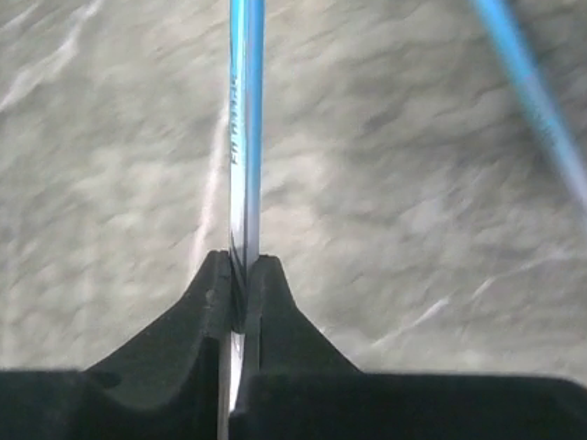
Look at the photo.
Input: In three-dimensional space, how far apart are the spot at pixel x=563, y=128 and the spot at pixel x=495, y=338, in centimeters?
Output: About 7.1 cm.
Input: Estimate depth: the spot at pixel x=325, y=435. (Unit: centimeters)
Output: About 3.2 cm.
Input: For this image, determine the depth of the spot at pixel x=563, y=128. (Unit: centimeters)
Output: About 16.4 cm.
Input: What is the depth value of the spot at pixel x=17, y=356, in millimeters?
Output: About 260 mm.
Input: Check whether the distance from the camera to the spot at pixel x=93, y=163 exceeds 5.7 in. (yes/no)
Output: Yes.
